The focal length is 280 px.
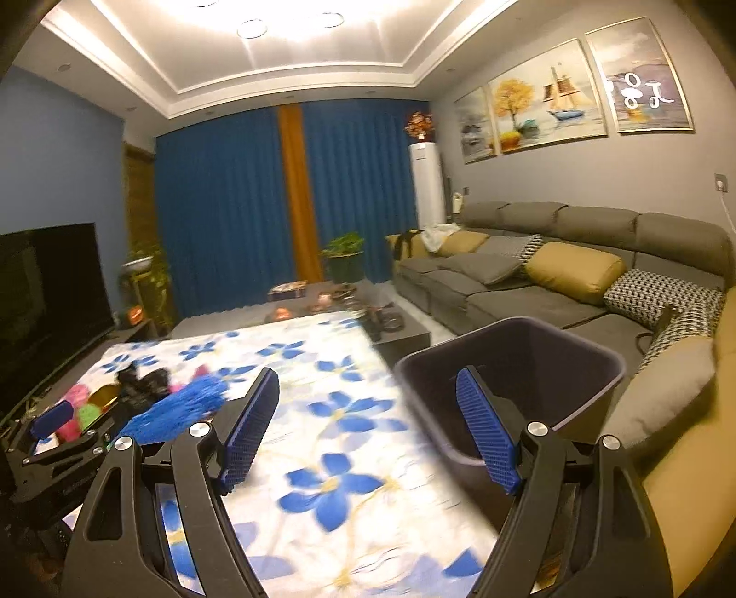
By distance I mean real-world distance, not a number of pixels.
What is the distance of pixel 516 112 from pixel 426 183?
4.834ft

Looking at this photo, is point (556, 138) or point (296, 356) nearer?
point (296, 356)

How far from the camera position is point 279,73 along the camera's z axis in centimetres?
226.4

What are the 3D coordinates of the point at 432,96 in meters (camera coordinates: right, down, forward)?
(0.880, -2.695, 2.960)

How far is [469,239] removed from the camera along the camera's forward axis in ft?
7.789

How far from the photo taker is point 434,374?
39.9 cm

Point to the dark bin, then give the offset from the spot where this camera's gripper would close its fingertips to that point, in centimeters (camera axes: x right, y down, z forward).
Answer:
(511, 387), offset (24.0, 10.6, 28.4)

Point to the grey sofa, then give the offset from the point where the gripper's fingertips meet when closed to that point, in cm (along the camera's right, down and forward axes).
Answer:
[515,303], offset (77.6, -2.3, 120.6)

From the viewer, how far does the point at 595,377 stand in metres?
0.256

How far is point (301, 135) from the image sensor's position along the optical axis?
9.678 feet

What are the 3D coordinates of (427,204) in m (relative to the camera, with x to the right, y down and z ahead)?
(0.737, -1.168, 3.231)

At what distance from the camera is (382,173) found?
3.292 meters

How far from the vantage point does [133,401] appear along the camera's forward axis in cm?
26.7

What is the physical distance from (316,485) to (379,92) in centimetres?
377.6

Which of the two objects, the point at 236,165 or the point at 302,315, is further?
the point at 236,165

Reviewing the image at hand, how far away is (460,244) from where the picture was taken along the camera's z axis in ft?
7.875

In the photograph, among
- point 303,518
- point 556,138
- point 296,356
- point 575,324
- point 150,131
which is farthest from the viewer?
point 150,131

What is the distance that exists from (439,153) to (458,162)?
445 millimetres

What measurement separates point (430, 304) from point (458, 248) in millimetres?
624
